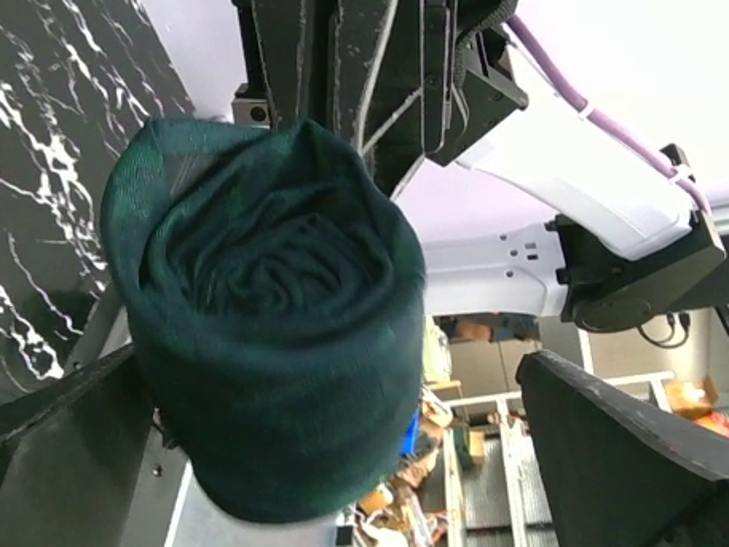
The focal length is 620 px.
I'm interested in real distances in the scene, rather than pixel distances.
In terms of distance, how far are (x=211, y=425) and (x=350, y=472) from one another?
1.18 inches

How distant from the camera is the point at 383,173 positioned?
0.690 feet

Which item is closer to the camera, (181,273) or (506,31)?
(181,273)

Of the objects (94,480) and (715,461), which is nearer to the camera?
(715,461)

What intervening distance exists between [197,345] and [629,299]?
1.378ft

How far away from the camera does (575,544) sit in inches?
4.73

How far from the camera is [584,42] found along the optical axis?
0.657 m

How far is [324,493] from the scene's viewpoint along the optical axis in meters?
0.124

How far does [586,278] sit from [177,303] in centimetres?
40.5

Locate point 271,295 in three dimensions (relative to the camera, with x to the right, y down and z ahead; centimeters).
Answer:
(-1.8, 0.4, 12.0)

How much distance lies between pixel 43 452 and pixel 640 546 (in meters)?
0.091

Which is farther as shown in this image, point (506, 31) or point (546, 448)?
point (506, 31)

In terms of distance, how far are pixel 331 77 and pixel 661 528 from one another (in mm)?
128

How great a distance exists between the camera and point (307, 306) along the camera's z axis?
115mm

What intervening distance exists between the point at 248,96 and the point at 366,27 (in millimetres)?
74

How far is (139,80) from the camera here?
0.586 metres

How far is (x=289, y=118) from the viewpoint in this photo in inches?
6.53

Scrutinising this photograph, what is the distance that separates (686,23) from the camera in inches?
25.25

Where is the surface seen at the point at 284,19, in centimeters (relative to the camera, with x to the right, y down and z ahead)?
(-2.2, -6.9, 16.9)

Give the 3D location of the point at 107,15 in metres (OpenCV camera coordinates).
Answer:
(-0.231, -0.232, 0.551)

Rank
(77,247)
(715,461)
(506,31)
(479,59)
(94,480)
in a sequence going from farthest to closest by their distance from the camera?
(77,247), (506,31), (479,59), (94,480), (715,461)

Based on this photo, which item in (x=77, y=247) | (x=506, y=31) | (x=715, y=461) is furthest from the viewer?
(x=77, y=247)

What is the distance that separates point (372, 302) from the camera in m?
0.111
